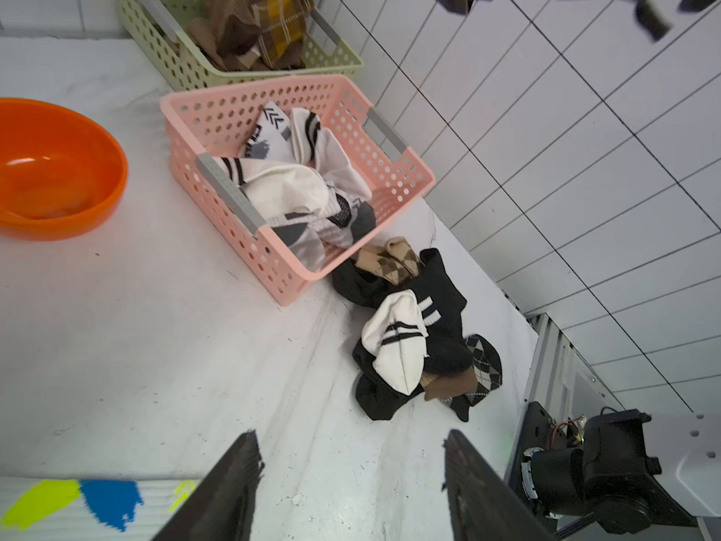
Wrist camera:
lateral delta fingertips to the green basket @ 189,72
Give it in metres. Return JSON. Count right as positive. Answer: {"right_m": -0.177}
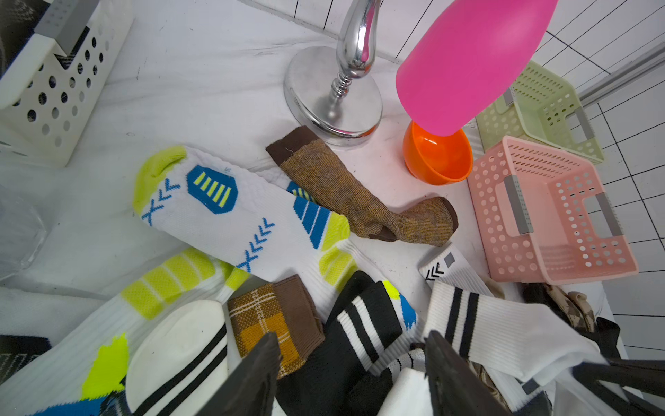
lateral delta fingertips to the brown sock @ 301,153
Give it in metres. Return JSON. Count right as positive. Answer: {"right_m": -0.045}
